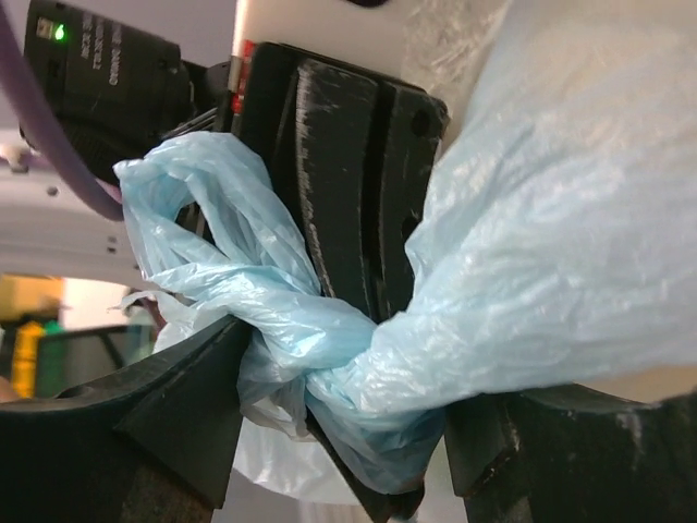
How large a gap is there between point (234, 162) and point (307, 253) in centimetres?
3.2

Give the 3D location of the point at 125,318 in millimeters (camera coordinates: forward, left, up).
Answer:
(1876, 1019, -262)

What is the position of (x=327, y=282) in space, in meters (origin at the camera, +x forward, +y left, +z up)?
(0.115, 0.008, -0.006)

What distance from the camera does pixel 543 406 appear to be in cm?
6.2

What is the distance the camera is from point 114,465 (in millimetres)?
63

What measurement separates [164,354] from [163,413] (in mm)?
21

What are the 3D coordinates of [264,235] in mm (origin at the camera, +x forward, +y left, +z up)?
(115, 25, 6)

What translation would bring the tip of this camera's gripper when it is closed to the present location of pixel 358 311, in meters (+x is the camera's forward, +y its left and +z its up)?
(-0.032, -0.006, 0.004)

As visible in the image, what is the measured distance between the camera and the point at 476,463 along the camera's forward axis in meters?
0.087

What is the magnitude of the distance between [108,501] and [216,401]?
3.9cm

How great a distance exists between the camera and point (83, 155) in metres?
0.175

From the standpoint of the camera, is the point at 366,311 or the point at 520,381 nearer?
the point at 520,381

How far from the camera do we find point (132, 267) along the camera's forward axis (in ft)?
1.295

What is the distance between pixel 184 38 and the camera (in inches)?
21.27

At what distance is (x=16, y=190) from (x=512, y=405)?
0.919 ft

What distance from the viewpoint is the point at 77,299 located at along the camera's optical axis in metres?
2.159

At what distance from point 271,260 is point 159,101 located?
0.338 ft

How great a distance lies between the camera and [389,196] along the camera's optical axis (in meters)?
0.127

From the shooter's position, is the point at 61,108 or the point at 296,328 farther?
the point at 61,108

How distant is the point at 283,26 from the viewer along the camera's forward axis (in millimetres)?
115

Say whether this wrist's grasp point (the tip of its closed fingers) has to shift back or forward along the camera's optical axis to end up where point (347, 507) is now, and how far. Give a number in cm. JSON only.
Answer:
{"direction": "forward", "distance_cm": 26.2}

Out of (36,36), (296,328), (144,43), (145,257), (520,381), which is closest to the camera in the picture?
(520,381)

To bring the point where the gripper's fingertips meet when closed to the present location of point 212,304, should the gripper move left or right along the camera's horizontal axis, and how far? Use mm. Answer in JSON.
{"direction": "left", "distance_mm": 34}

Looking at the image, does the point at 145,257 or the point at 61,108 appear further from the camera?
the point at 61,108

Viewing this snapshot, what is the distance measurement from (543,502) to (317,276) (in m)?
0.074

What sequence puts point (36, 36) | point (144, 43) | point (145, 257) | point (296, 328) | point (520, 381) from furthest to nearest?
point (144, 43) → point (36, 36) → point (145, 257) → point (296, 328) → point (520, 381)

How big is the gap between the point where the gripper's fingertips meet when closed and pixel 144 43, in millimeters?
136
